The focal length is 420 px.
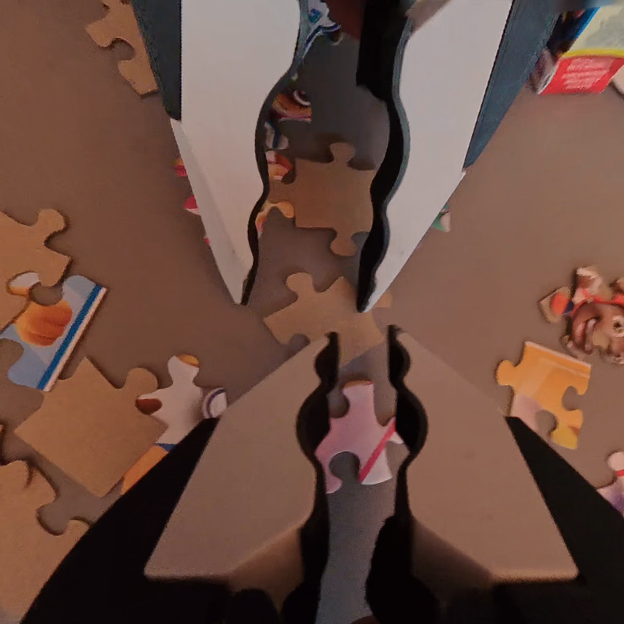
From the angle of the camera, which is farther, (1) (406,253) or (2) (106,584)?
(1) (406,253)

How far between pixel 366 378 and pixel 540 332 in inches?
3.35

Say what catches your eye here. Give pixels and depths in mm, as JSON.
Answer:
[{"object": "puzzle box", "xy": [582, 67], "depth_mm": 210}]

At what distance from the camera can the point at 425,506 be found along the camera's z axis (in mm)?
67

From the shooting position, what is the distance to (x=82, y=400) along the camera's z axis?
15.8 cm

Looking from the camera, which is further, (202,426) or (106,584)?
(202,426)

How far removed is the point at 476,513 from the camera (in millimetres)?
65

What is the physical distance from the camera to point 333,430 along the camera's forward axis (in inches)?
6.30

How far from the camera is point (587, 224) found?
0.20 meters

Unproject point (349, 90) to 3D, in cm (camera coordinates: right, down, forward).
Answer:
(2.0, -10.0, 21.2)

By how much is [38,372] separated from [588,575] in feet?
0.57

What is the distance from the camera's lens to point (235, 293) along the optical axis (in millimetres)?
162

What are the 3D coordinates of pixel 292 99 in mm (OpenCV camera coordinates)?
(-6, -92, 207)

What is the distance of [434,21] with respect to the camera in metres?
0.11

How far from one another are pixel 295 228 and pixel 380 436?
0.310 feet

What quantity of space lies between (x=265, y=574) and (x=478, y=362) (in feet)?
0.46

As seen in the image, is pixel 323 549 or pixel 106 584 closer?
pixel 106 584

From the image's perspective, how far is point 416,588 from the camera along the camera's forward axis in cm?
14.0
